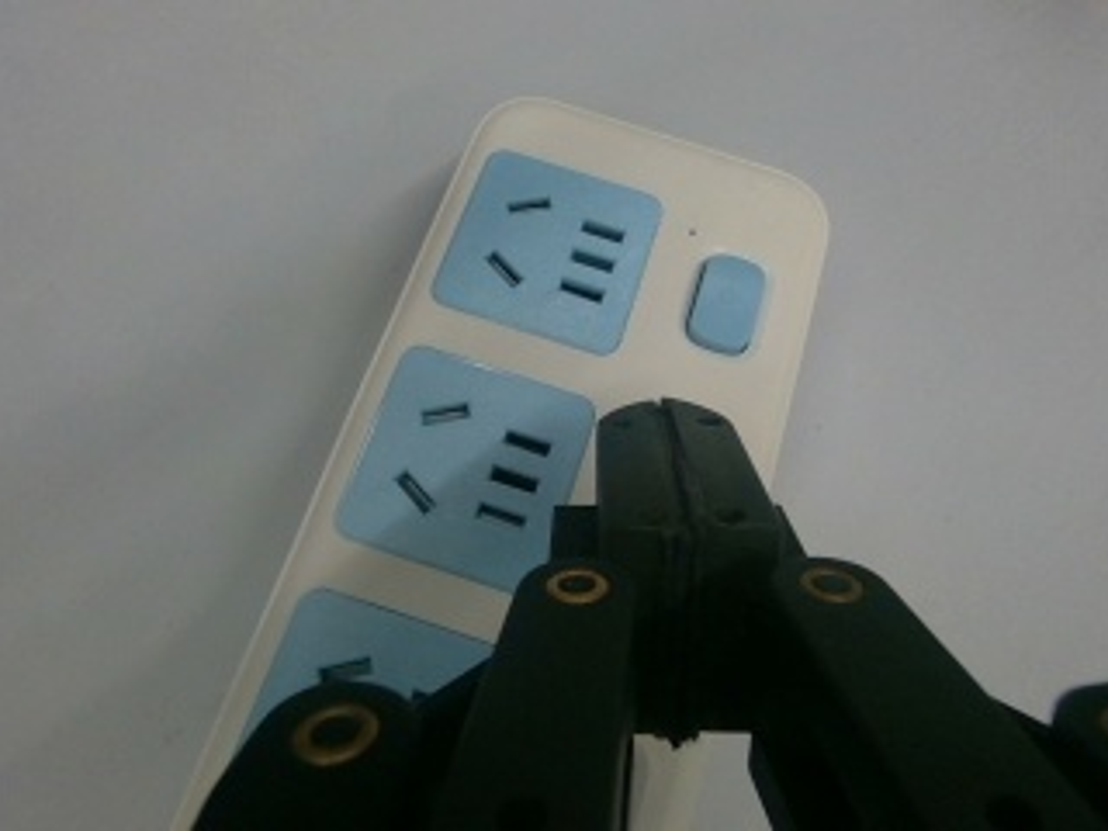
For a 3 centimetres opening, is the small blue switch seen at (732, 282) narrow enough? yep
